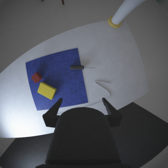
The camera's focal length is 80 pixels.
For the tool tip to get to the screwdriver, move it 1.7 cm to the left, 2.1 cm up and 28.8 cm forward.
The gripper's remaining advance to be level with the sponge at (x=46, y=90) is 25.0 cm.
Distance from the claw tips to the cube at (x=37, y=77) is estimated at 35.4 cm.
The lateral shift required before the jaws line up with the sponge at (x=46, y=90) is 19.6 cm to the left.
